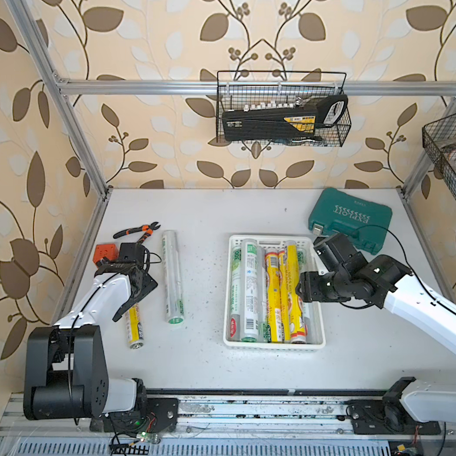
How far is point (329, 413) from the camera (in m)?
0.763
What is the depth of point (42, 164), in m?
0.906
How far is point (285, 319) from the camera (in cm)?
87.1
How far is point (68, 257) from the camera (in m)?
1.059
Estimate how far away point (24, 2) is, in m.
0.785
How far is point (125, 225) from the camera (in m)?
1.116
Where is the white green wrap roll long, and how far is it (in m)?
(250, 314), 0.833 m
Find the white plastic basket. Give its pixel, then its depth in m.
(263, 311), 0.876 m
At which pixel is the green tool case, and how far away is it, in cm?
(365, 224), 106.7 cm
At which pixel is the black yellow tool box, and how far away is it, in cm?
(302, 118), 82.2 cm
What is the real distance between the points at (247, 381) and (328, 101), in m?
0.750
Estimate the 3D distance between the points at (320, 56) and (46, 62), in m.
0.749
